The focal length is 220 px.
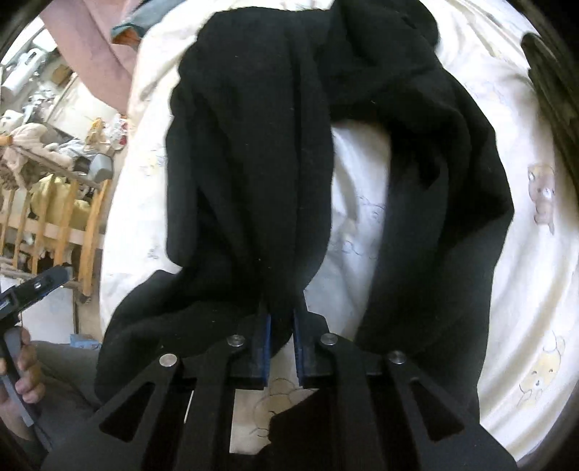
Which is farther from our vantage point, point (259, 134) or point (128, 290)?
point (128, 290)

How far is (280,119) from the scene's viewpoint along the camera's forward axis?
138 mm

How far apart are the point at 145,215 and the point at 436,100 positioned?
335 mm

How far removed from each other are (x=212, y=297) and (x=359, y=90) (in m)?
0.20

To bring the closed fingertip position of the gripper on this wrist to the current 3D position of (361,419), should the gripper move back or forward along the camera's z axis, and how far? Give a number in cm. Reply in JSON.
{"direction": "back", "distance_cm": 8.8}

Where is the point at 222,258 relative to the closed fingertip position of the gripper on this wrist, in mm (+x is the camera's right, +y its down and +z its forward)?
(-44, -24, 33)

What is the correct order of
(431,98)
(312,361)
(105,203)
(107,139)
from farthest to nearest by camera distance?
1. (107,139)
2. (105,203)
3. (431,98)
4. (312,361)

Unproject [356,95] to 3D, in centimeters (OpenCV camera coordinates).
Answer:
(6.0, -11.6, 14.3)

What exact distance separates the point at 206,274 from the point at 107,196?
1453 millimetres

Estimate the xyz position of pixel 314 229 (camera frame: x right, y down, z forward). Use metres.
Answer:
(0.021, -0.007, 0.135)

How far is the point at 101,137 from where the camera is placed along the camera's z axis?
1.33 meters

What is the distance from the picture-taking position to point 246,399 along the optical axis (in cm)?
14.7

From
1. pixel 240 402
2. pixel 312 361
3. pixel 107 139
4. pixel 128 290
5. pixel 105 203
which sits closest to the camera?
pixel 312 361

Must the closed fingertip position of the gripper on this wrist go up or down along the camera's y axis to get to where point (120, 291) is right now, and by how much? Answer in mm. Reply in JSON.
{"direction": "down", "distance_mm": 31}

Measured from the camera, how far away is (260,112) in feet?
0.46

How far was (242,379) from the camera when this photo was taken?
6.5cm

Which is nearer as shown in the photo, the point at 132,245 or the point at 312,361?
the point at 312,361

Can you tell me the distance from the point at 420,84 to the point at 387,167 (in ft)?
0.26

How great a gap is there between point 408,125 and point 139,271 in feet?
1.04

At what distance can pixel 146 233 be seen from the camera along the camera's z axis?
9.79 inches

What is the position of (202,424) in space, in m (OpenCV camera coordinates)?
(-0.020, 0.047, 0.040)

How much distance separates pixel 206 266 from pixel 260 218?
0.217 ft

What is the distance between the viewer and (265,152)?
0.14 meters

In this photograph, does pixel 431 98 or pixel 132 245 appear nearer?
pixel 431 98

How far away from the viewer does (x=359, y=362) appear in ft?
0.21

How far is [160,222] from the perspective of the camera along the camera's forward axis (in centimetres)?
24.3

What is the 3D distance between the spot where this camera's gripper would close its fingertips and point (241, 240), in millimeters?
49
